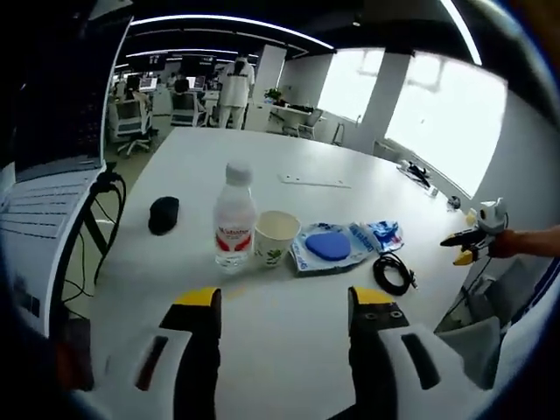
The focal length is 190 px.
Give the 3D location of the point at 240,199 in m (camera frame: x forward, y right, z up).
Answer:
(0.202, -0.050, 0.010)

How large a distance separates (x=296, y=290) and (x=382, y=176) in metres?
0.968

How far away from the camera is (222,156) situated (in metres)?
0.632

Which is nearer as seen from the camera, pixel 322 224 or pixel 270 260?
pixel 270 260

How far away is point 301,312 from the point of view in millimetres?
250

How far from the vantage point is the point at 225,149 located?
2.283 feet

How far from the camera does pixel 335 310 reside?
265 millimetres

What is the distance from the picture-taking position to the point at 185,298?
87 millimetres

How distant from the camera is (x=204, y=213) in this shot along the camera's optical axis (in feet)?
1.215

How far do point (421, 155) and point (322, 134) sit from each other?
7.419 feet

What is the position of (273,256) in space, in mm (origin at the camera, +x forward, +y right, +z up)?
(282, -18, -76)

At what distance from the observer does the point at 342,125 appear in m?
3.295

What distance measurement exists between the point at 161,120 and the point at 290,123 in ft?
9.257

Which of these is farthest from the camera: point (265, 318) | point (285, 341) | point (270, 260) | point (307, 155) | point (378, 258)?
point (307, 155)

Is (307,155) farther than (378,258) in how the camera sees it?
Yes

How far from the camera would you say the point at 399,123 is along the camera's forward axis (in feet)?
7.699

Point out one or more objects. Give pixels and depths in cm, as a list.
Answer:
- thin white strip (316, 182): 63.9 cm
- white table (263, 332): 21.1 cm

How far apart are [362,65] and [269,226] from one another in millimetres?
4344
